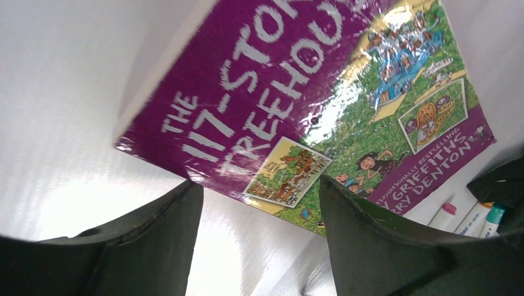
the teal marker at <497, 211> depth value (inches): 12.8
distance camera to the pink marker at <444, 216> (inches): 11.1
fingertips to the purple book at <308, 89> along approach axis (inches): 0.6
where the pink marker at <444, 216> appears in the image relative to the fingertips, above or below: below
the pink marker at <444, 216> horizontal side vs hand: right
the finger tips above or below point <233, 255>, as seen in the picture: above
